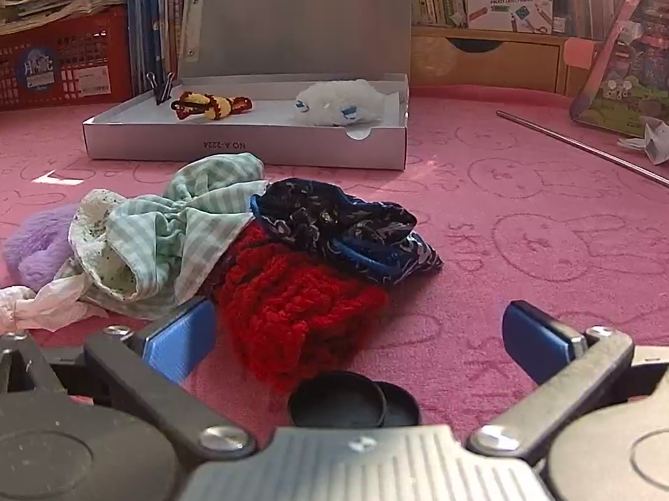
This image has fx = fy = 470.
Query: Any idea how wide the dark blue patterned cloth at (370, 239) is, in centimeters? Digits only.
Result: 2.6
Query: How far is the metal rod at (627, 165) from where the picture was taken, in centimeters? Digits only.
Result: 38.1
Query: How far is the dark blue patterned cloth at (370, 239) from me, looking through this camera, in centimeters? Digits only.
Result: 17.8
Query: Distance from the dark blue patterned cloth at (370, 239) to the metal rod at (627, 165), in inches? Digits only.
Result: 12.4
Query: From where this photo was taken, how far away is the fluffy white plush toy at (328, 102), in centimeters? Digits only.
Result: 44.7
